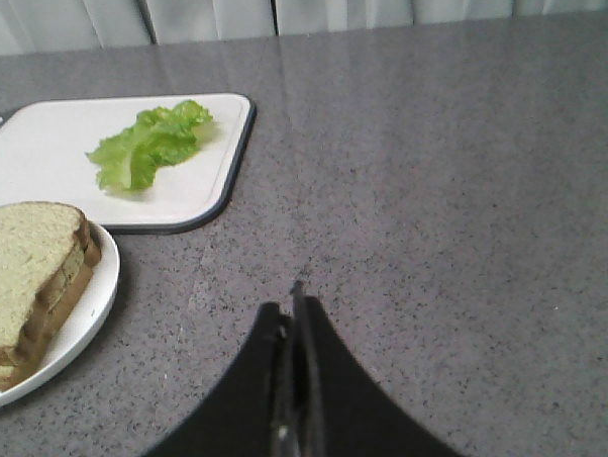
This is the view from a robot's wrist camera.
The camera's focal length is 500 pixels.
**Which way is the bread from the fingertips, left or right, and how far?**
0.195 meters left

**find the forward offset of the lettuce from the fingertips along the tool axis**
about 0.395 meters

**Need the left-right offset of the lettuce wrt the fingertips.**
0.139 meters left

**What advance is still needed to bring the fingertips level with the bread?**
about 0.214 meters

